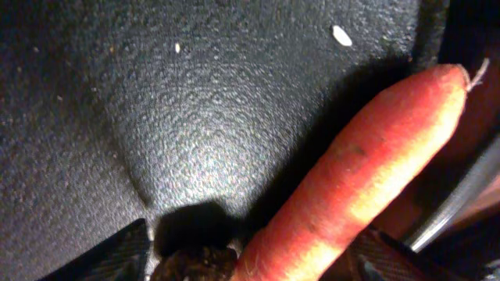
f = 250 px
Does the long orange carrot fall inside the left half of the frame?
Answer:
no
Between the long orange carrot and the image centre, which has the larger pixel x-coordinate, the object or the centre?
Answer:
the object
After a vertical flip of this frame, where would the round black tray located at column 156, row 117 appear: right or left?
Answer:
left
